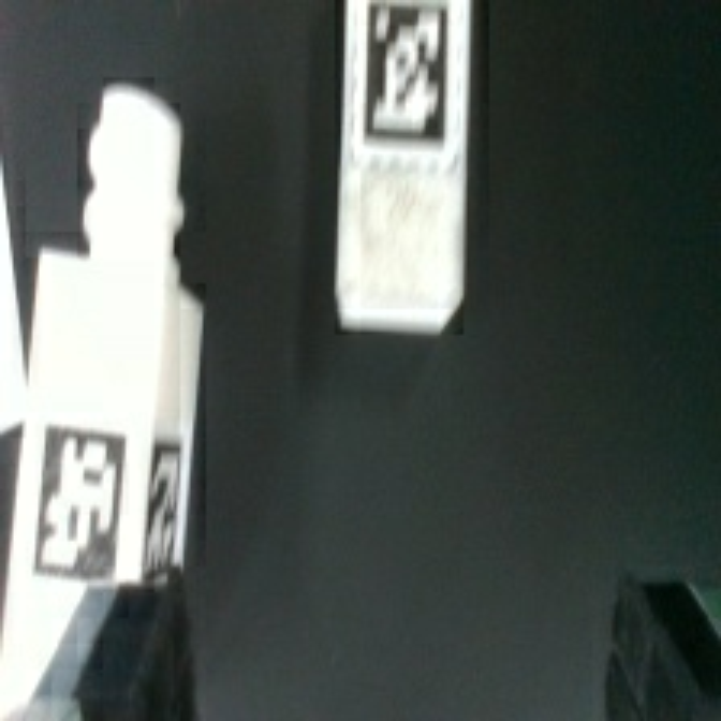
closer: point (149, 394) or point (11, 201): Point (149, 394)
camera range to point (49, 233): 0.158 metres
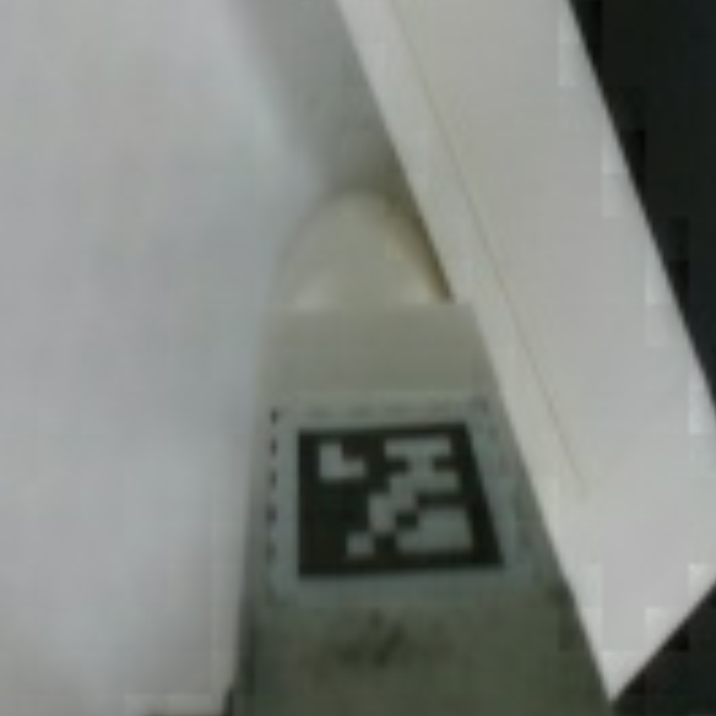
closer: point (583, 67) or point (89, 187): Point (583, 67)
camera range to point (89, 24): 0.148 metres
